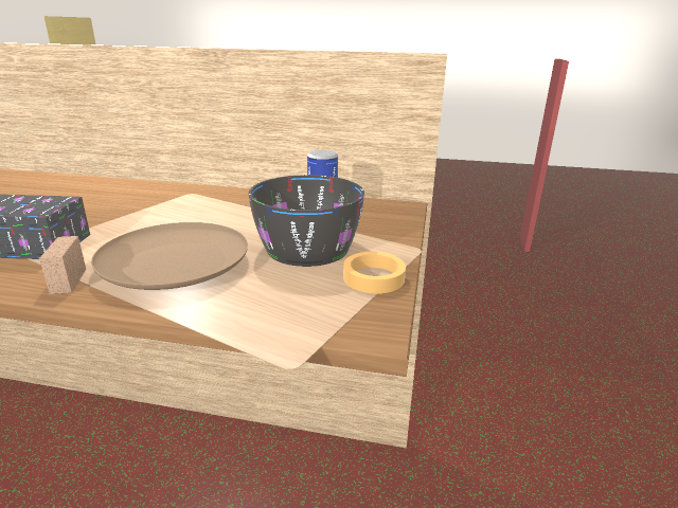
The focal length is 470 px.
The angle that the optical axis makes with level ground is 25°.
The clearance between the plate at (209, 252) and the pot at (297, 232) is 0.02 m.
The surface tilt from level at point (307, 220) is 84°.
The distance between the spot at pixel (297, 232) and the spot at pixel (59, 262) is 0.34 m.
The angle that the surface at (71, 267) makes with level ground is 90°.
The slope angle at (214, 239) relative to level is 22°.
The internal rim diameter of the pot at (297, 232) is 0.19 m.
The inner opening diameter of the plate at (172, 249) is 0.24 m.
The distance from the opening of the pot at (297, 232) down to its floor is 0.11 m.
